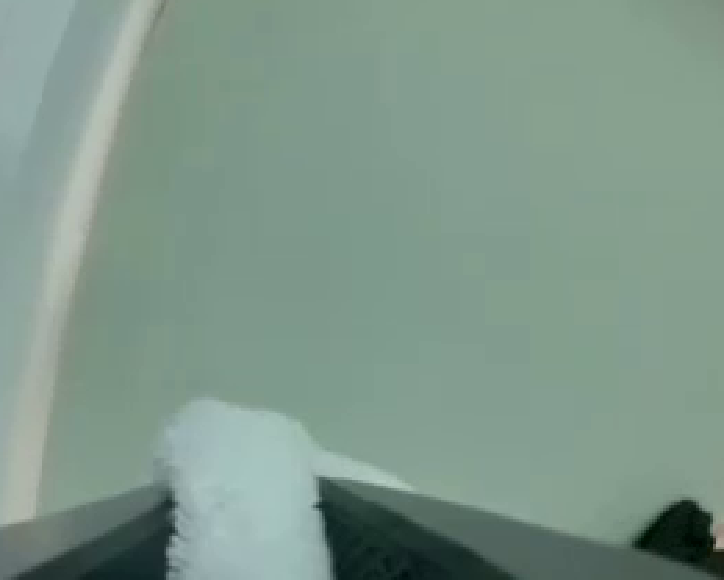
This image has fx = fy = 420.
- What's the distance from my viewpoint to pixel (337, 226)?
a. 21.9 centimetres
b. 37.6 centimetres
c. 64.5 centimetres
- c
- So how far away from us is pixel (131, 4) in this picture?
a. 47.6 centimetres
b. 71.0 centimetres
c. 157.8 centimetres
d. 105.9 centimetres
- a
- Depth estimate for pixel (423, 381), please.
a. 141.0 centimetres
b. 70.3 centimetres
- b
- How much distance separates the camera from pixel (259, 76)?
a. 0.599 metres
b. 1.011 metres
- a
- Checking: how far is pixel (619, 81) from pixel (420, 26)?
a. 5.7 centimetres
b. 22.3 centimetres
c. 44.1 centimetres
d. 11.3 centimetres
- c
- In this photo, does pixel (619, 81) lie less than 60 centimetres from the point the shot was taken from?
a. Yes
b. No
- b
